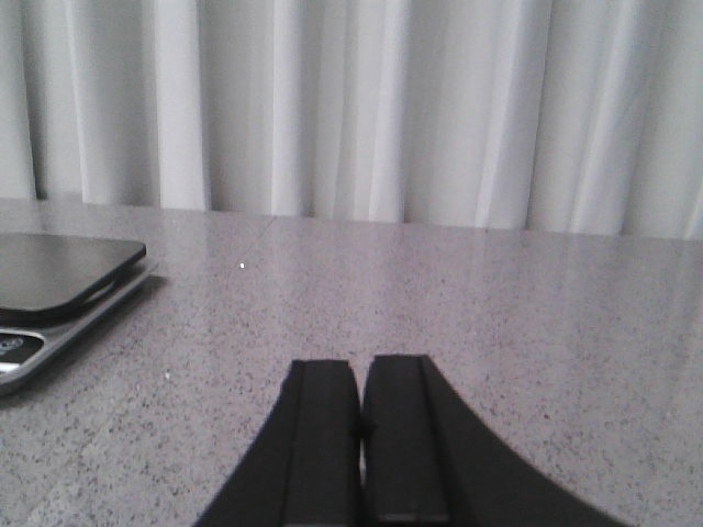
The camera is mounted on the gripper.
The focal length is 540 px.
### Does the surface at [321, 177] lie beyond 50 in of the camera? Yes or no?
No

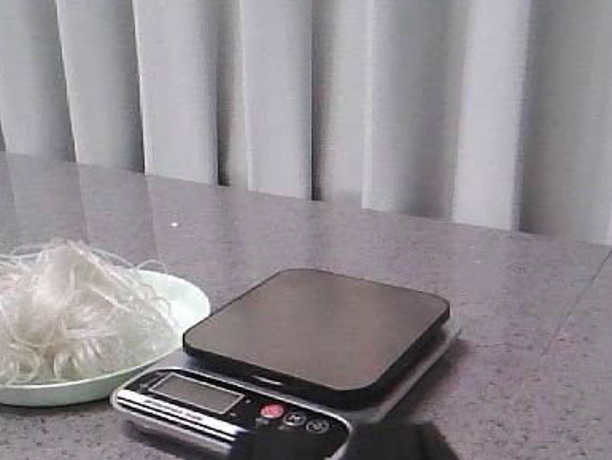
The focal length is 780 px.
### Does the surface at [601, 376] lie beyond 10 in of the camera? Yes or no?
Yes

